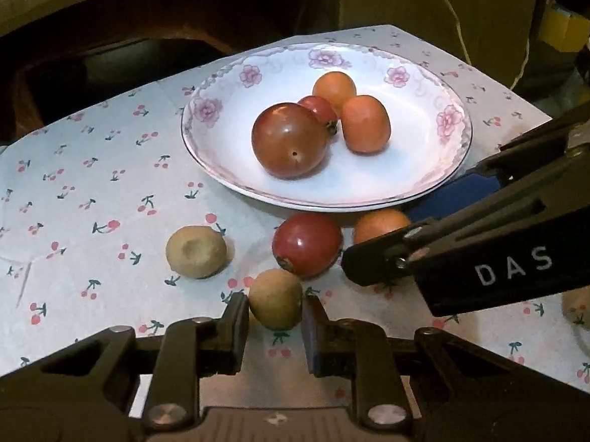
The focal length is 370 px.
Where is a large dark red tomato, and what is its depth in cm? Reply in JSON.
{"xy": [289, 140], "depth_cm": 19.6}
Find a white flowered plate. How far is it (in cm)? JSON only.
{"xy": [418, 189], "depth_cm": 17.6}
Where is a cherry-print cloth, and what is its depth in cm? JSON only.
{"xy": [47, 219], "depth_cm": 21.4}
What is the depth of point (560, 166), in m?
0.080
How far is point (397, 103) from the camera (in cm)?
25.6
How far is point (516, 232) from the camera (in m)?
0.072
